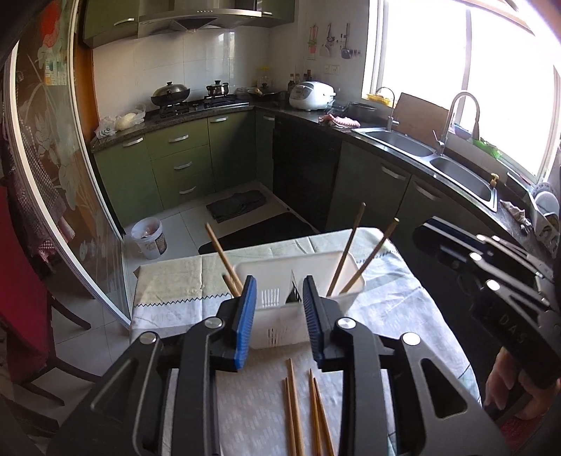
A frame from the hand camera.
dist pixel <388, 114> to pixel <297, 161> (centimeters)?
approximately 73.3 centimetres

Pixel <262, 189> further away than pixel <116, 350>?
yes

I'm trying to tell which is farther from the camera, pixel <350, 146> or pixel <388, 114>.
pixel <388, 114>

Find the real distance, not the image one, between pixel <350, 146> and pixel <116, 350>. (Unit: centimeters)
approximately 165.5 centimetres

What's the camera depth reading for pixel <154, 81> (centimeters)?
approximately 129.0 centimetres

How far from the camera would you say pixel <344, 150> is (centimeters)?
approximately 100.6 centimetres

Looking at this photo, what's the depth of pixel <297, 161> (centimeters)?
approximately 136.4 centimetres

